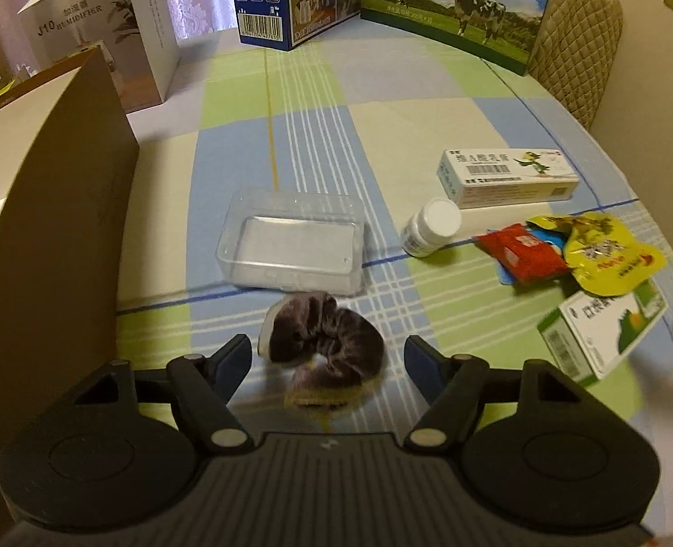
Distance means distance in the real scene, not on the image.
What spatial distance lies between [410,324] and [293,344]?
7.5cm

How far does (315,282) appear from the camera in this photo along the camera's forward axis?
8.32 inches

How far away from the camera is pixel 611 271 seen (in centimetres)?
17.9

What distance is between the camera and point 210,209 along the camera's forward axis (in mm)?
237

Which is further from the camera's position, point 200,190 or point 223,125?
point 223,125

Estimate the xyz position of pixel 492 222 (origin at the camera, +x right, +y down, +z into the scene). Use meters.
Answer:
(0.120, -0.038, 0.238)

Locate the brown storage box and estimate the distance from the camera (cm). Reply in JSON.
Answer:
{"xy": [42, 223], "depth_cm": 11.9}

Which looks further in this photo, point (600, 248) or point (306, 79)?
point (306, 79)

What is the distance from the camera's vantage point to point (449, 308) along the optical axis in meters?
0.205

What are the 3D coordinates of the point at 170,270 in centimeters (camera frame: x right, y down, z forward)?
(-11.3, -0.1, 21.2)

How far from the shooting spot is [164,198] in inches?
9.54

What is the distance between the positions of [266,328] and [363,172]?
15.3 centimetres

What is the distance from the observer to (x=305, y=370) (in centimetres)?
15.4

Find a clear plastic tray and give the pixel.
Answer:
[292,240]

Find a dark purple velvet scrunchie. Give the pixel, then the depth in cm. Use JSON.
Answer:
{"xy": [324, 336], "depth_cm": 16.7}

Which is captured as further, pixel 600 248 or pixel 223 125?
pixel 223 125

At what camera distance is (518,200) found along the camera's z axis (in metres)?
0.243

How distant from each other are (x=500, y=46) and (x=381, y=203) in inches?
13.25

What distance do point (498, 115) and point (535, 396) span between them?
13.24 inches

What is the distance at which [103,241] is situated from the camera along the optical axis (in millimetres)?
190
